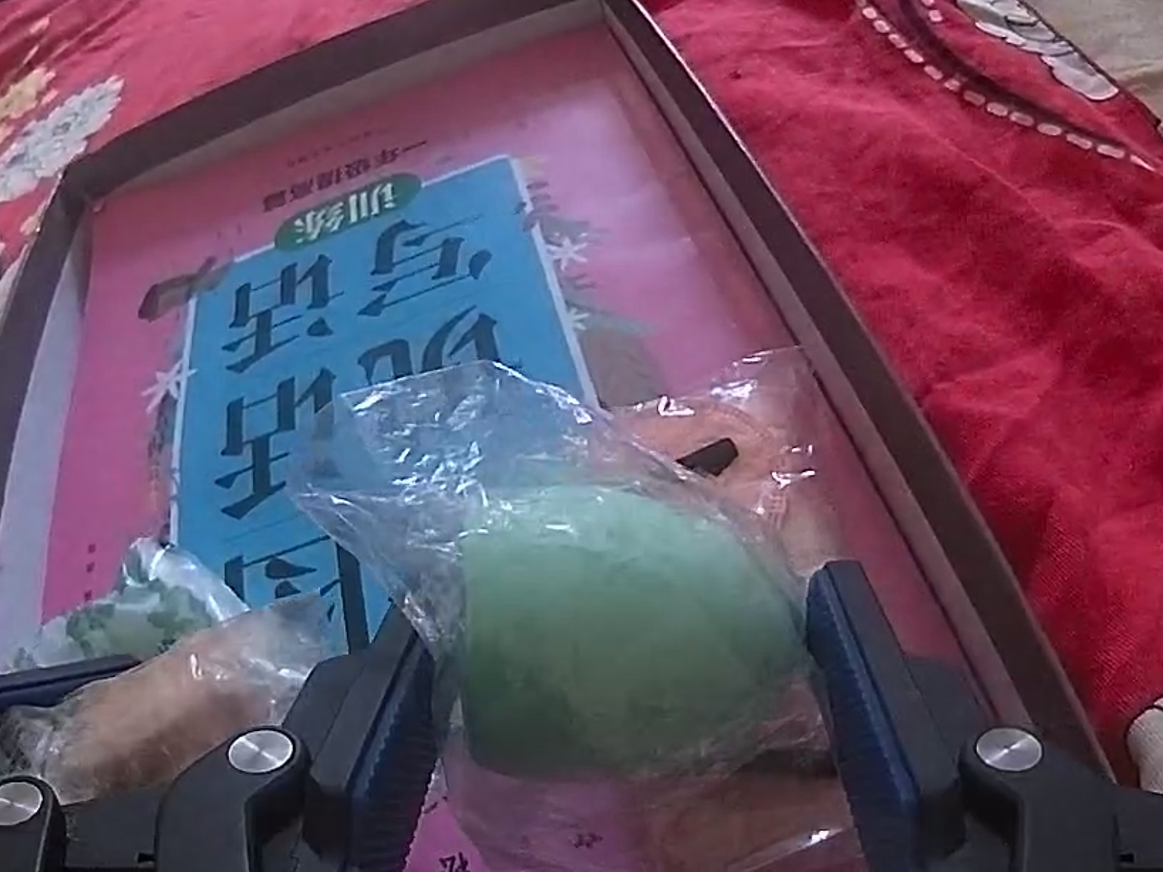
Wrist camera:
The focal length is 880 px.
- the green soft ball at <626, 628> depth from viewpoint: 10.5 cm
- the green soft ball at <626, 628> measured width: 4.3 cm
